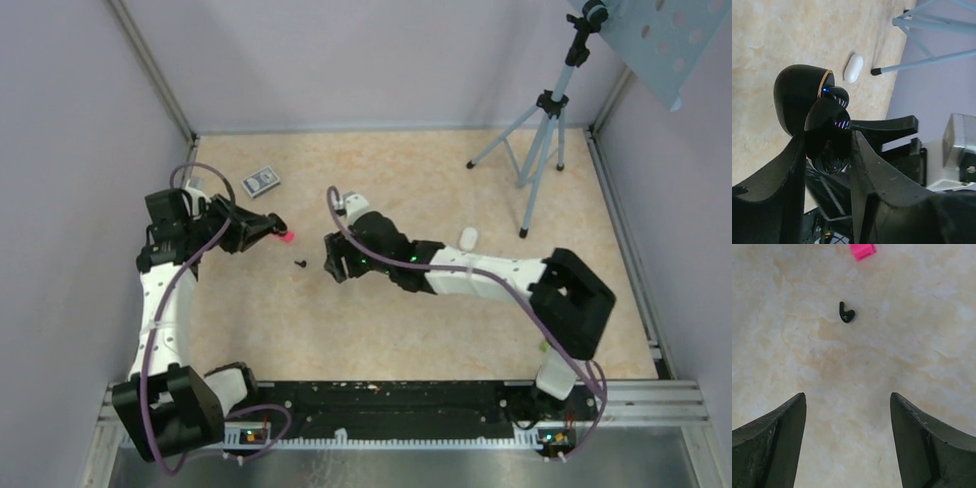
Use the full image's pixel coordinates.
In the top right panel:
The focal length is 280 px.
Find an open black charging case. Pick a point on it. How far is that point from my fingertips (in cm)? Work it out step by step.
Where the fingertips would meet: at (829, 137), depth ≈ 14.9 cm
Open black charging case: at (804, 97), depth ≈ 14.0 cm
Ahead = object depth - fingertip depth = 14.0 - 14.9 = -0.9 cm
Right of the fingertips ≈ -1.2 cm
Down from the fingertips ≈ -2.1 cm
Distance = √(ahead² + right² + down²) = √((-0.9)² + (-1.2)² + (-2.1)²) = 2.6 cm
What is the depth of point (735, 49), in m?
0.34
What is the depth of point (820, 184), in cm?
27.8
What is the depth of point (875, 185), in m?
0.08
